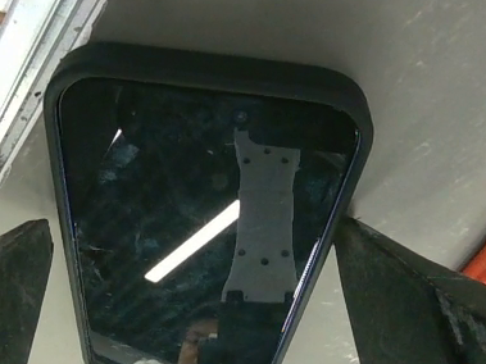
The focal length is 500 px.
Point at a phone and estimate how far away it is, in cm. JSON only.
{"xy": [201, 206], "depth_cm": 13.3}
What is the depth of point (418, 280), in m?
0.10
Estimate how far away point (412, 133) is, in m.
0.12
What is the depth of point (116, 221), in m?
0.14
